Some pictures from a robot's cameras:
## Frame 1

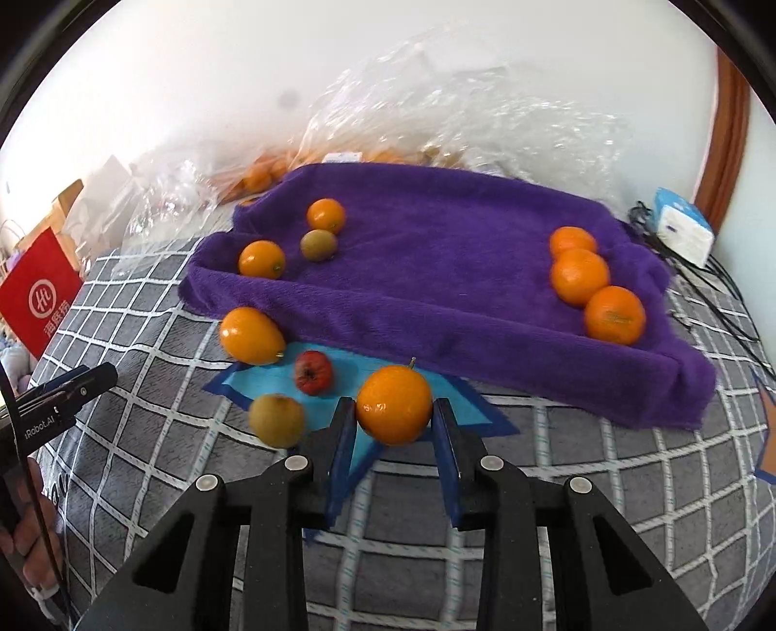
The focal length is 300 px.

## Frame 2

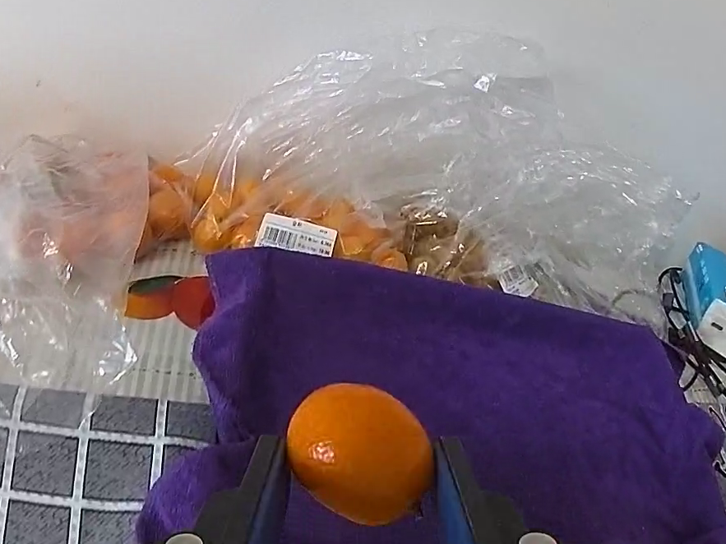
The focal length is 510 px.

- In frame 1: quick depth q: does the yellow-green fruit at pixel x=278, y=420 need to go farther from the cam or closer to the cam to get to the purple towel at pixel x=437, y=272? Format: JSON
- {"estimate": "farther"}
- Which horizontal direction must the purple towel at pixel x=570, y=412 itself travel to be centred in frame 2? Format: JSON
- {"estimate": "left"}
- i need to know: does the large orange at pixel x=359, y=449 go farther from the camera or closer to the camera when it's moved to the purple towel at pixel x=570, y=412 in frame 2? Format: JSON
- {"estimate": "farther"}
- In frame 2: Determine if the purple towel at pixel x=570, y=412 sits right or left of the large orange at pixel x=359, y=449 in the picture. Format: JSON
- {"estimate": "right"}
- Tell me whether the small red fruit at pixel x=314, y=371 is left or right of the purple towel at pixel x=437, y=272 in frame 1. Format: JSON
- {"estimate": "left"}
